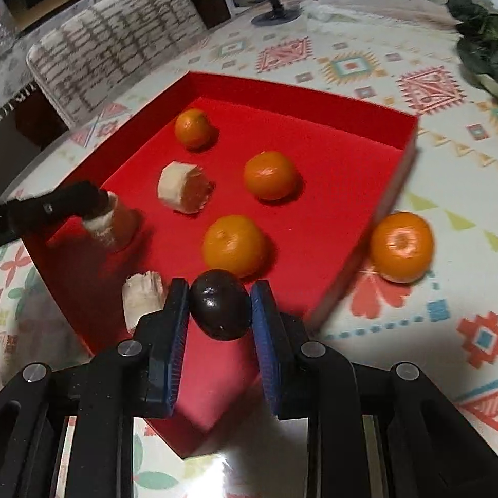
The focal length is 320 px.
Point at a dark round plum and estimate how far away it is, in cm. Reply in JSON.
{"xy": [220, 303], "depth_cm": 10.8}
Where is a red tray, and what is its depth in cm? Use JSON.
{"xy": [324, 118], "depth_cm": 23.5}
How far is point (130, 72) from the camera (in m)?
0.62
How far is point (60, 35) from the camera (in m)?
0.50
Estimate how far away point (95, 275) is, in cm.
22.1
